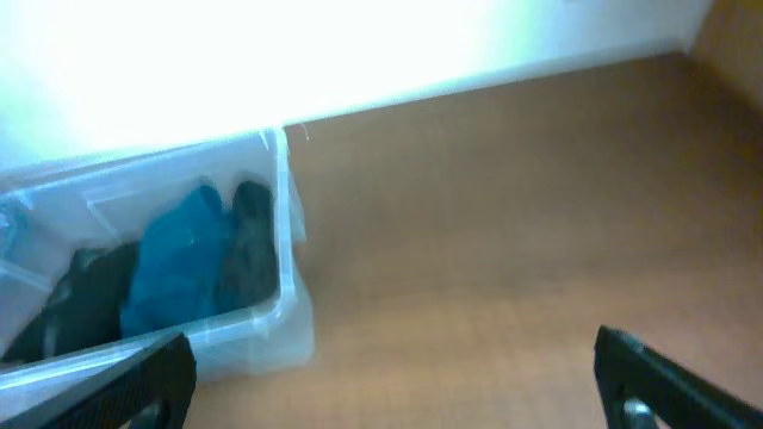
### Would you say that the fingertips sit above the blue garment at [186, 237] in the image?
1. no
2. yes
1. no

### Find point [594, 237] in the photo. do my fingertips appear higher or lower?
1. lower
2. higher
1. lower

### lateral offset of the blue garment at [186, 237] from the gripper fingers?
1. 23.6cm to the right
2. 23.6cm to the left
2. 23.6cm to the left

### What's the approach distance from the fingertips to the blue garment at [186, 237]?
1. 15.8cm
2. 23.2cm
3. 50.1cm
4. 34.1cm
4. 34.1cm

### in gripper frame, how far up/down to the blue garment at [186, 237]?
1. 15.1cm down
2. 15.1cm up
1. 15.1cm down

